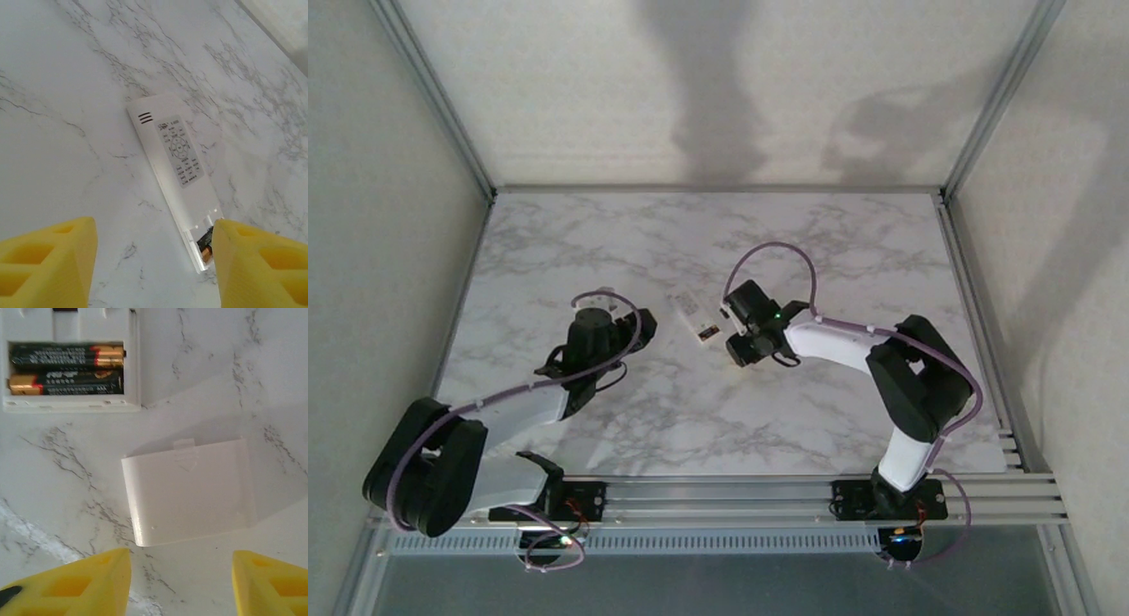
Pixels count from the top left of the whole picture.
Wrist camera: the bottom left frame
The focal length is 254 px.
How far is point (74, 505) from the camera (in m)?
0.113
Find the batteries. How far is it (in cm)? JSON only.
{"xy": [67, 369], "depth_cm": 9.9}
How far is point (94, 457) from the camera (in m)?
0.112
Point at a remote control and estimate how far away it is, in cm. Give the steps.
Pixel: (71, 324)
Opposite edges: (1, 360), (139, 359)
Size in pixels = sqrt((139 - 1)^2 + (360 - 359)^2) = 138 px
Actual size ≈ 5.2 cm
Distance from the camera = focal length * actual size / size in pixels = 254 * 5.2 / 138 = 9.6 cm
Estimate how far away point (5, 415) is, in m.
0.110
